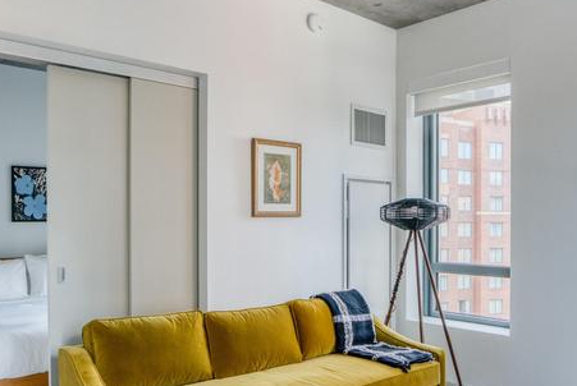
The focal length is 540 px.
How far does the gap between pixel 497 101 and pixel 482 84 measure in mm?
171

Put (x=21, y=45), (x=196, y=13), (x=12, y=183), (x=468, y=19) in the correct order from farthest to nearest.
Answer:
(x=12, y=183)
(x=468, y=19)
(x=196, y=13)
(x=21, y=45)

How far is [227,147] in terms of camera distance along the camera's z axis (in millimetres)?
3655

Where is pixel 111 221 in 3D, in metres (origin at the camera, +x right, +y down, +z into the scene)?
(-1.04, 0.18, 3.30)

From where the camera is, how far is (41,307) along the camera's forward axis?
491cm

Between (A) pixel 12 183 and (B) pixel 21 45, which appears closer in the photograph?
(B) pixel 21 45

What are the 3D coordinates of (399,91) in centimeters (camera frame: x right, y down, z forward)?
(97, -87, 472)

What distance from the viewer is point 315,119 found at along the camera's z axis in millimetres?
4185

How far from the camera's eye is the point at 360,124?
447cm

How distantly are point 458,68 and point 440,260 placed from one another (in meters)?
1.57

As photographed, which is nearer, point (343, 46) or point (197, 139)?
point (197, 139)

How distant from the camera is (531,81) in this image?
149 inches

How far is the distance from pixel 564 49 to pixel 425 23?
1.23 m

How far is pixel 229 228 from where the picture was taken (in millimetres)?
3624

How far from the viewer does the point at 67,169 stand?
318 centimetres

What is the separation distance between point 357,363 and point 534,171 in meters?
1.82

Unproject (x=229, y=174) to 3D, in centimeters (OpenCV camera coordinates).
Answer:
(-38, -12, 365)

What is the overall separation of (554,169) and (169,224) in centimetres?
258

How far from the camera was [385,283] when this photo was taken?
459 cm

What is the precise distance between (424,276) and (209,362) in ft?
7.24

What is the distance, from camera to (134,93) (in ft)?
11.1

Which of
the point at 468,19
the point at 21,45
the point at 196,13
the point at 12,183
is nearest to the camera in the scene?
the point at 21,45

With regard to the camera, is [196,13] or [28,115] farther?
[28,115]
